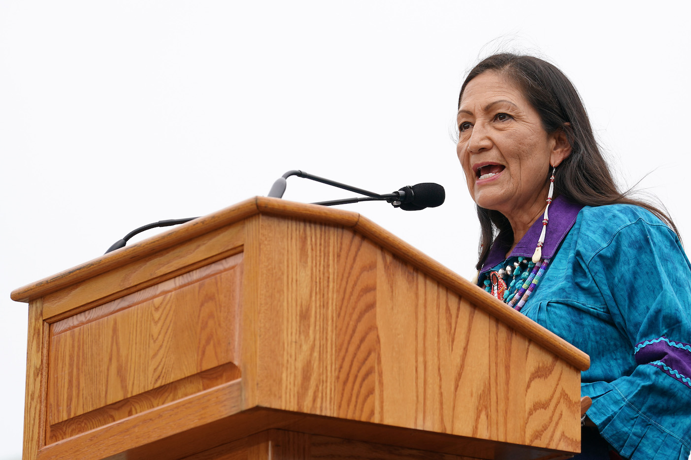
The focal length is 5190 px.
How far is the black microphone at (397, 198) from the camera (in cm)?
590.0
